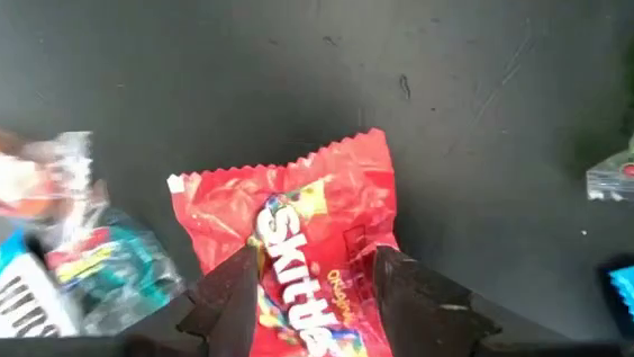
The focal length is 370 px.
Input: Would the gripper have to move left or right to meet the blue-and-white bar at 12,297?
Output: left
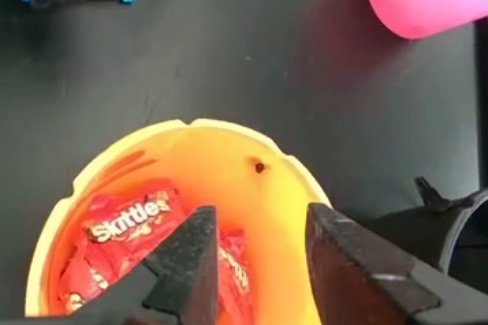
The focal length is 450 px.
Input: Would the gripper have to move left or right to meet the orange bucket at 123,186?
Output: left
